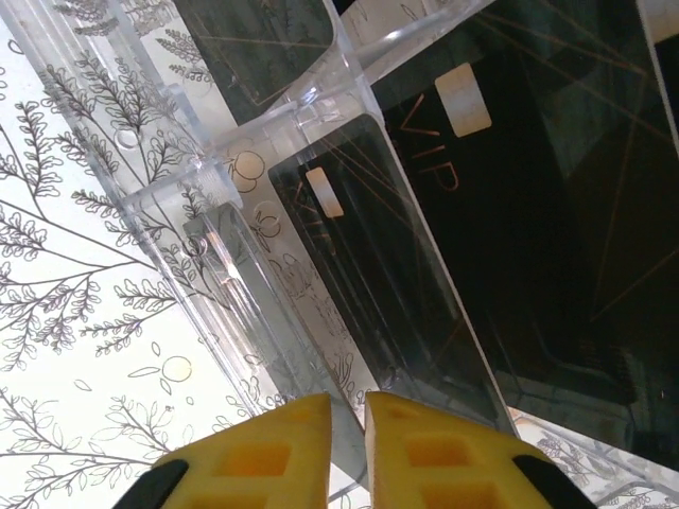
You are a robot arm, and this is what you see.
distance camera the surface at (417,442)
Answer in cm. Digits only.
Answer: 7.1
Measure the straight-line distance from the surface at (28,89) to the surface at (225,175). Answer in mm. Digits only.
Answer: 57
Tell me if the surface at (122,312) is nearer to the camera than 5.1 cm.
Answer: No
